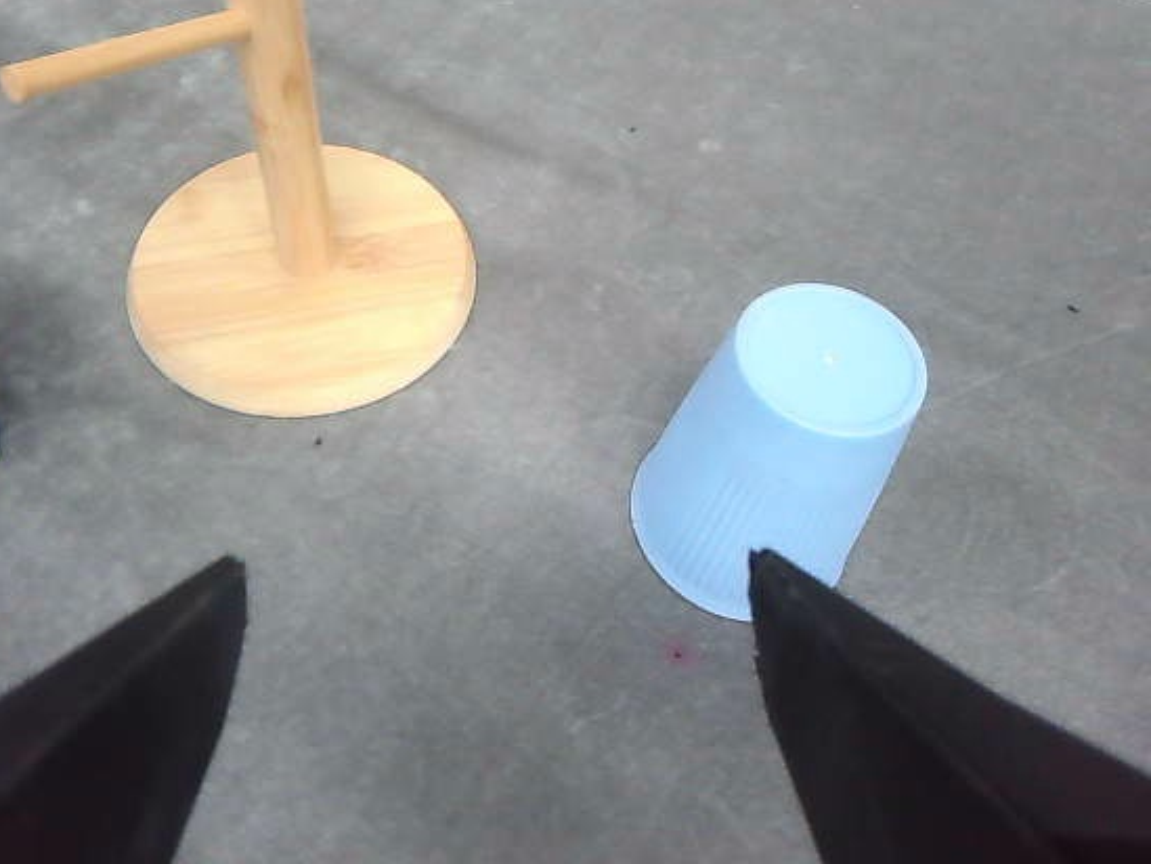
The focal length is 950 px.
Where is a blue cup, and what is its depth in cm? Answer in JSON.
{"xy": [780, 445], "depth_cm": 27.9}
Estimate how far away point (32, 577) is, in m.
0.340
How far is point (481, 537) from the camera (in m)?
0.359
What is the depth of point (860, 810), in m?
0.095
